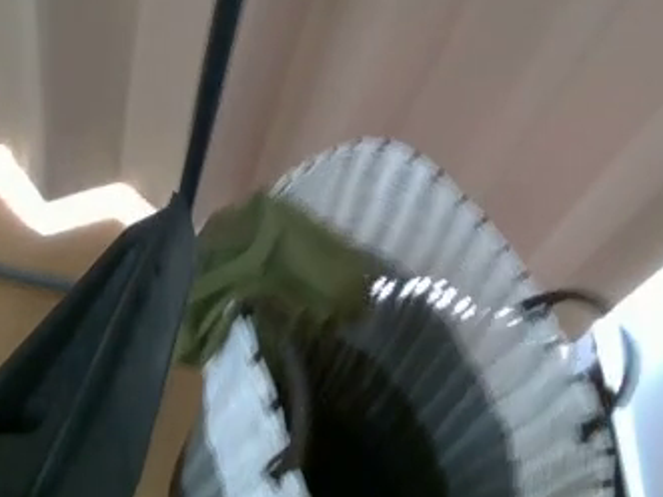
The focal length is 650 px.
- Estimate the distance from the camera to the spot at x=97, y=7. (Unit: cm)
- Maybe 91.9 cm.
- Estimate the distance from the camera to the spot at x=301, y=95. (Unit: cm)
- Maybe 103.1 cm.
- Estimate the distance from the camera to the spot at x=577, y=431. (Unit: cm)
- Maybe 62.6 cm.
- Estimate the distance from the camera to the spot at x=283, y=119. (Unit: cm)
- Maybe 107.1 cm.
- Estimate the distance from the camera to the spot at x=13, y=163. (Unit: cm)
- Maybe 112.4 cm.
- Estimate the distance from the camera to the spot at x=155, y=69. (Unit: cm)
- Maybe 98.7 cm.
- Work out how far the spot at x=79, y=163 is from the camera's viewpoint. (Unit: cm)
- It's roughly 112.3 cm from the lens.
